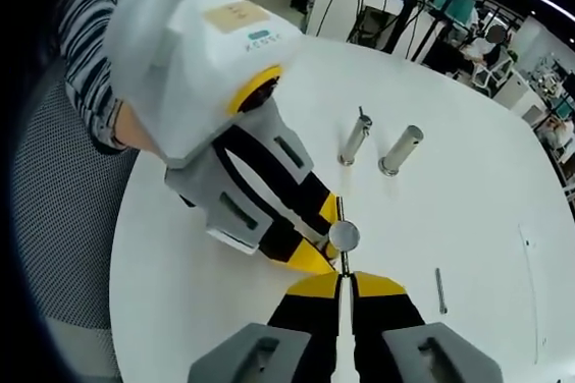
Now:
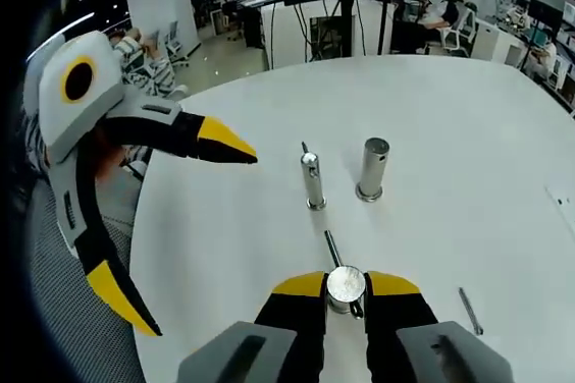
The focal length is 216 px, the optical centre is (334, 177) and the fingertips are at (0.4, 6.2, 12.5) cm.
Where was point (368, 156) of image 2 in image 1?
[406, 137]
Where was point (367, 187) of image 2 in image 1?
[390, 163]
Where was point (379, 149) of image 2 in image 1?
[416, 135]
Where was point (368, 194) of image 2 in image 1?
[388, 168]
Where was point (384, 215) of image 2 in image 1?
[395, 192]
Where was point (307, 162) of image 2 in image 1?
[365, 121]
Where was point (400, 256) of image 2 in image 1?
[398, 226]
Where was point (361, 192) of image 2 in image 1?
[383, 165]
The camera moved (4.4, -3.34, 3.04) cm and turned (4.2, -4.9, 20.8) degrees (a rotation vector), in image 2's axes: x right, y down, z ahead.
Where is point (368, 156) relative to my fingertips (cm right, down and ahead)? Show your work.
Match in image 1: (406, 137)
Lens distortion: small
With the camera's turn undone = (406, 137) rotated by (-4.2, 4.9, -20.8) degrees = (409, 125)
Shift in x = 409 - 368 = 41 px
Pixels from centre = 409 - 334 = 75 px
Depth = (focal length · move right - pixels from centre · move ahead) / shift = (216 · 4.4 - 75 · 3.04) / 41 = (950.4 - 228) / 41 = 722.4 / 41 = 17.6 cm
Right of the camera ≈ 2.9 cm
Down from the camera ≈ -1.8 cm
Offset = (right, down, depth) - fingertips = (2.9, -1.8, 17.6) - (0.4, 6.2, 12.5) = (2.5, -8.0, 5.1) cm
Between the fingers? no
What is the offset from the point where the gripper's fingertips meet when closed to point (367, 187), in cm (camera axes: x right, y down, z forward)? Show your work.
Match in image 1: (390, 163)
Lens distortion: small
With the camera's turn undone = (390, 163) rotated by (-4.2, 4.9, -20.8) degrees = (403, 156)
Shift in x = 403 - 367 = 36 px
Pixels from centre = 403 - 334 = 69 px
Depth = (focal length · move right - pixels from centre · move ahead) / shift = (216 · 4.4 - 69 · 3.04) / 36 = (950.4 - 209.76) / 36 = 740.64 / 36 = 20.6 cm
Right of the camera = (x - centre x) · depth / focal length = (367 - 334) · 20.6 / 216 = 3.1 cm
Down from the camera = (y - centre y) · depth / focal length = (187 - 177) · 20.6 / 216 = 1.0 cm
Offset = (right, down, depth) - fingertips = (3.1, 1.0, 20.6) - (0.4, 6.2, 12.5) = (2.7, -5.2, 8.1) cm
Between the fingers? no
